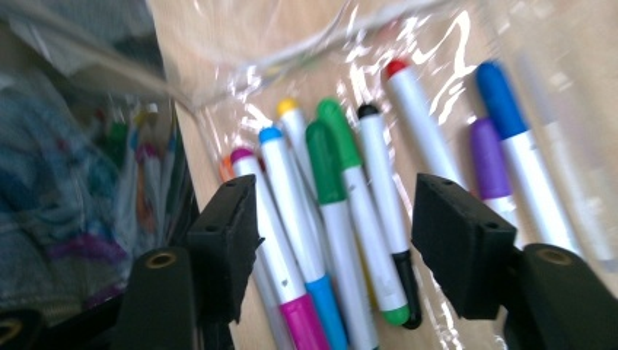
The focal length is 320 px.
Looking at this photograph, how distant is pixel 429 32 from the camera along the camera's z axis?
0.201 metres

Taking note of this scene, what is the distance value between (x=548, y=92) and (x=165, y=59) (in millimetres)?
247

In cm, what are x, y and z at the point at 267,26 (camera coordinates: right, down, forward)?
(-2.7, -9.8, 20.9)

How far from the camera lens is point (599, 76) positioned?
0.637ft

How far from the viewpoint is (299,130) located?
191mm

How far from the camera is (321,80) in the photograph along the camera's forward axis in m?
0.205

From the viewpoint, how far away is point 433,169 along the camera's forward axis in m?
0.188

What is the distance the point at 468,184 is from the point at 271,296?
0.139 metres

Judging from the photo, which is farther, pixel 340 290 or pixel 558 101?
pixel 558 101

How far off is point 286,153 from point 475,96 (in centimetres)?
12.4

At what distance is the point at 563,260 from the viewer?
6.5 centimetres

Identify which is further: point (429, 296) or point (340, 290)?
point (429, 296)

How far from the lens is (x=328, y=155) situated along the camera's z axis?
17.9cm

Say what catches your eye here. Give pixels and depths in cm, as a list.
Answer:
- green-capped marker (331, 181): 17.7 cm

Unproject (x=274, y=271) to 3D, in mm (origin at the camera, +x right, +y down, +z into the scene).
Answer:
(-20, 57, 185)

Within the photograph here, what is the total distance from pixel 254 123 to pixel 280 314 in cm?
12.0

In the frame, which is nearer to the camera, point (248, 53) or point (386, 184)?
point (386, 184)

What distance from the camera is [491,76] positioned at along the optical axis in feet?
0.606
